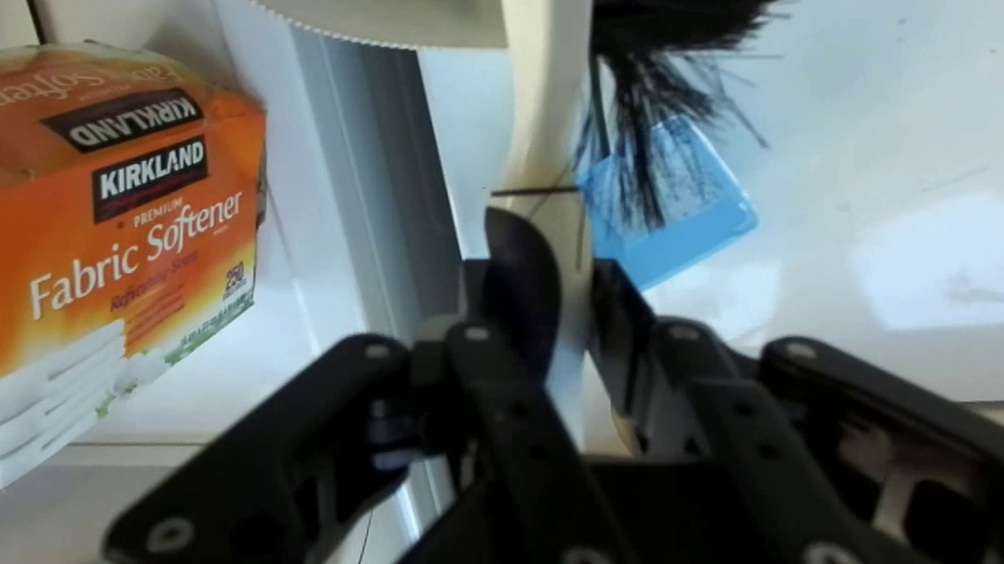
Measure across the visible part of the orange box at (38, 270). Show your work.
Physical size ≈ 18.4 cm
Edges: (38, 47), (38, 463)
Size in the image = 463 − 47 = 416 px
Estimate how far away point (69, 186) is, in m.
0.253
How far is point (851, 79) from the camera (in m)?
0.298
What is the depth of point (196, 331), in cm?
36.4
